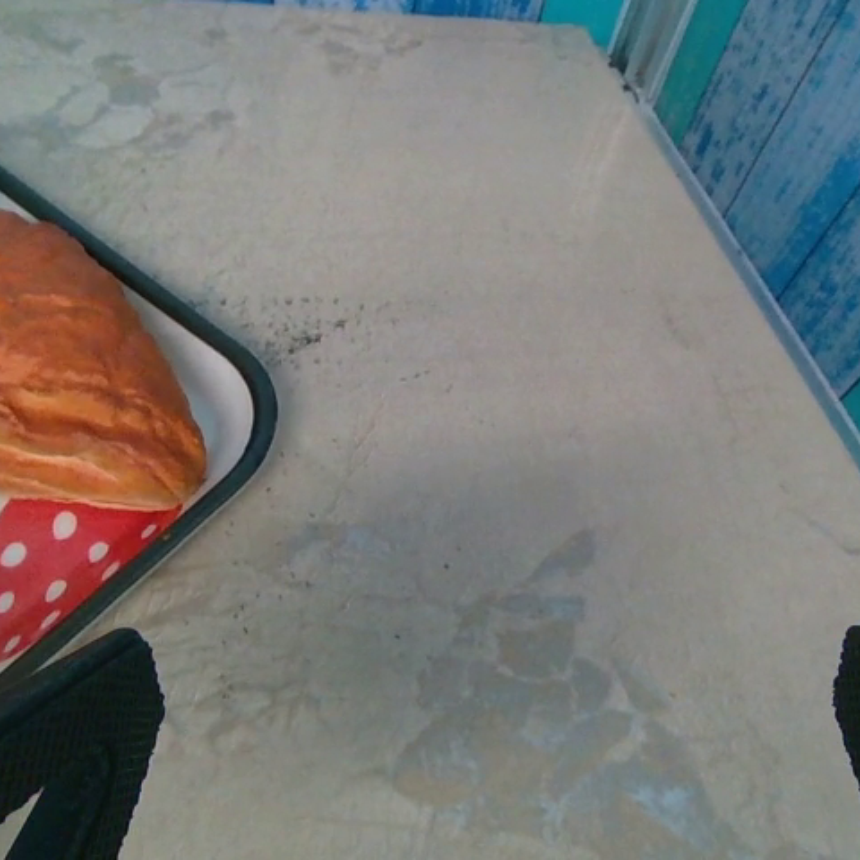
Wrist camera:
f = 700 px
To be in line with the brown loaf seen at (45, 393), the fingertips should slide 0.140 meters left.
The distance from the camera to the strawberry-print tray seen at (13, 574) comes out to 0.222 meters.
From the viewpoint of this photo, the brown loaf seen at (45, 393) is 0.216 meters away.
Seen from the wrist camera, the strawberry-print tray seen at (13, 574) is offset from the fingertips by 0.154 meters left.
